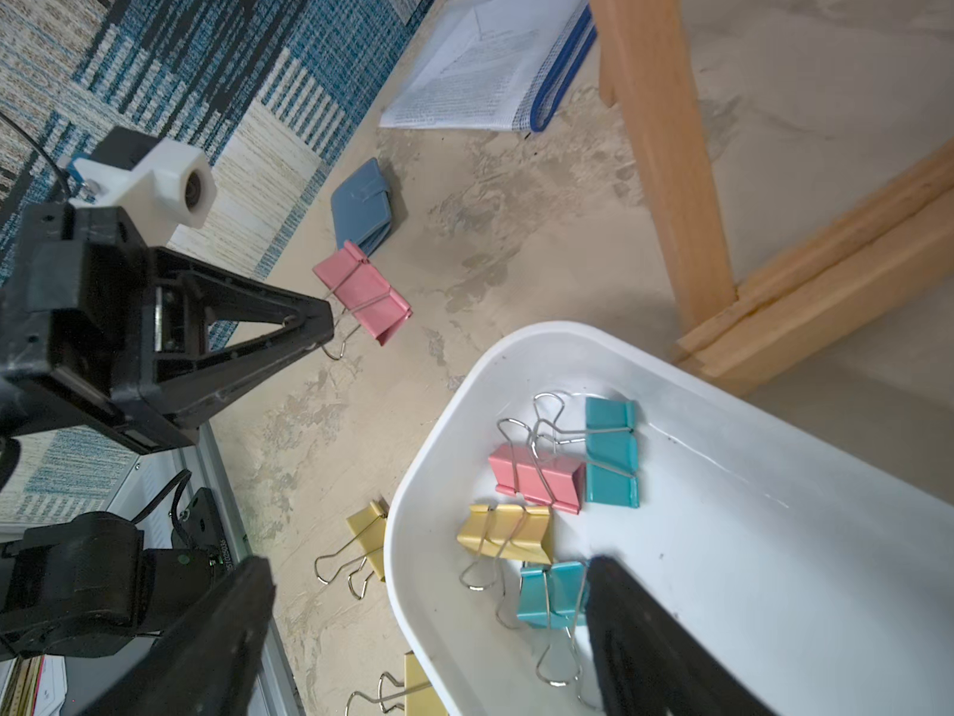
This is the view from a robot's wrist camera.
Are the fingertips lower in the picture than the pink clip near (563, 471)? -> Yes.
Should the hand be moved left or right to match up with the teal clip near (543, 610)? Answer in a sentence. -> Horizontally, the teal clip near (543, 610) is offset from the gripper to the right.
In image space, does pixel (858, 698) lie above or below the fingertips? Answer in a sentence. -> In the image, pixel (858, 698) is below the fingertips.
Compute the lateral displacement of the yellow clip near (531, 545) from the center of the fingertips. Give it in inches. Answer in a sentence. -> Lining my fingers up with the yellow clip near (531, 545) takes a sideways move of 2.2 inches right.
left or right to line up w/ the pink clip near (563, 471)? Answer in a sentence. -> Relative to the end effector, the pink clip near (563, 471) falls on the right.
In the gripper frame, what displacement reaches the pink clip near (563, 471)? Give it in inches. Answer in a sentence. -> Measured from the fingertips in the gripper frame, the pink clip near (563, 471) lies 2.9 inches right, 2.5 inches down and 4.2 inches forward.
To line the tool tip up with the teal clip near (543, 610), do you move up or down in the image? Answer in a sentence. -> Going by the hand-eye camera, the hand must shift toward the teal clip near (543, 610) down.
